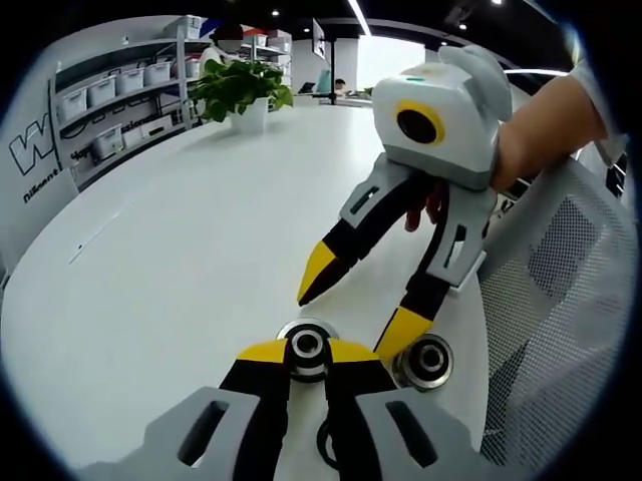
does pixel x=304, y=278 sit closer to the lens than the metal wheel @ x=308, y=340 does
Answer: no
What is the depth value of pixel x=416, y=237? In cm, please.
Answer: 23.4 cm
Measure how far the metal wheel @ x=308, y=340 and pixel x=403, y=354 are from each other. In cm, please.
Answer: 6.4 cm
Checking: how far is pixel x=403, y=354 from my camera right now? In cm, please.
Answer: 11.8 cm
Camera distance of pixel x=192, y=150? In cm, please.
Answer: 53.4 cm
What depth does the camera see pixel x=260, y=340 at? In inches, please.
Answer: 5.6 in
